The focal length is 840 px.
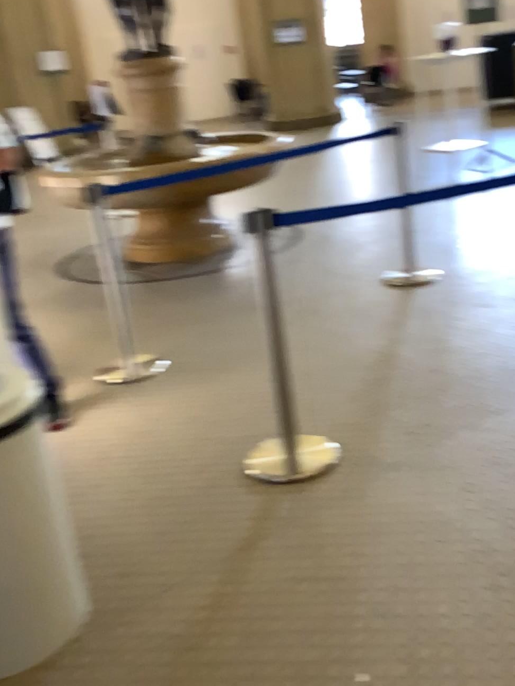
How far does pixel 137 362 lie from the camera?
4345mm

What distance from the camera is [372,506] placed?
279 centimetres

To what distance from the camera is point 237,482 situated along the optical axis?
10.1 feet

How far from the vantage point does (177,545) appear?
274 cm

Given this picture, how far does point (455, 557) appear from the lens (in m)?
2.46

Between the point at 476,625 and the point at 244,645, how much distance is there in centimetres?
60

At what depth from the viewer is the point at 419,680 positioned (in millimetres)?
2035

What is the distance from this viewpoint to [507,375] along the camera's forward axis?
11.9 ft

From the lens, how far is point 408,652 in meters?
2.13

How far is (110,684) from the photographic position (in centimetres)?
219

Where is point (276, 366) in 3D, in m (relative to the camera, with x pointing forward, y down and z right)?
(2.89, 0.08, 0.07)

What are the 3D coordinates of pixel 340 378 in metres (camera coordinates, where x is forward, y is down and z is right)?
(3.81, 0.16, 0.38)

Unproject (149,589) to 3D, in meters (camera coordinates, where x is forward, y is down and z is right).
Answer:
(2.54, 0.73, -0.32)

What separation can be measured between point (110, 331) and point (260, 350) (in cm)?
104
